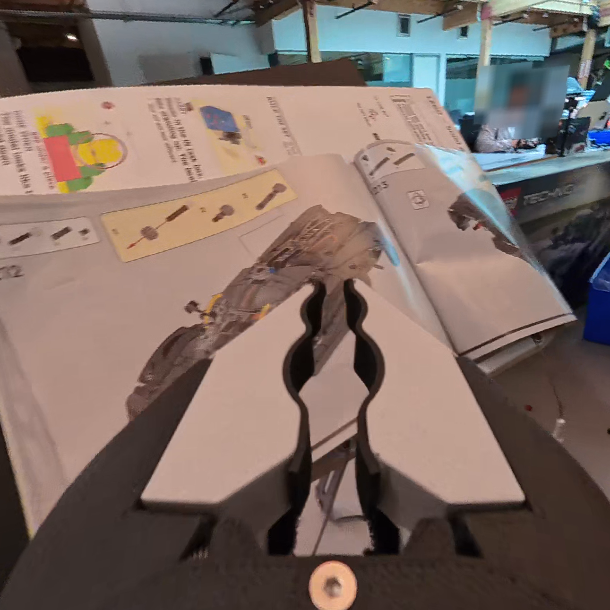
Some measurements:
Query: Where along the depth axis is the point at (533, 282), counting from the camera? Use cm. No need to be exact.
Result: about 29 centimetres
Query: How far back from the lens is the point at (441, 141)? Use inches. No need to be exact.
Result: about 16 inches
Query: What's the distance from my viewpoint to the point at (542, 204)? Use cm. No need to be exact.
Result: about 51 centimetres
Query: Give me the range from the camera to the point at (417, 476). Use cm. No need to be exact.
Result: about 6 centimetres
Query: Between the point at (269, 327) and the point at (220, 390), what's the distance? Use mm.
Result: about 26 millimetres
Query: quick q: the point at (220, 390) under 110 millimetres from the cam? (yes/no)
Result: yes
